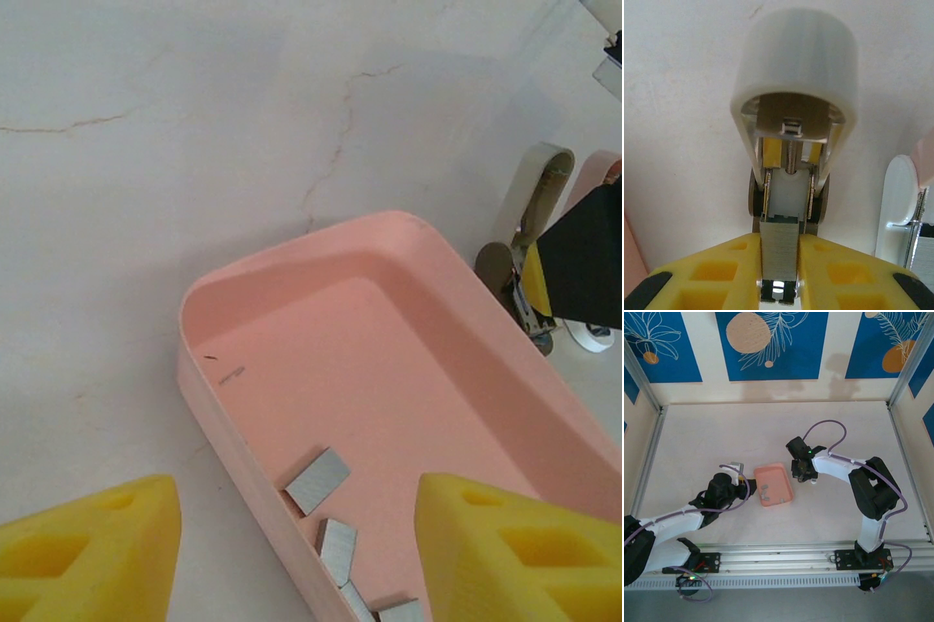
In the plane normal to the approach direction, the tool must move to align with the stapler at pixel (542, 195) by 12.9 centimetres right and 1.2 centimetres up.
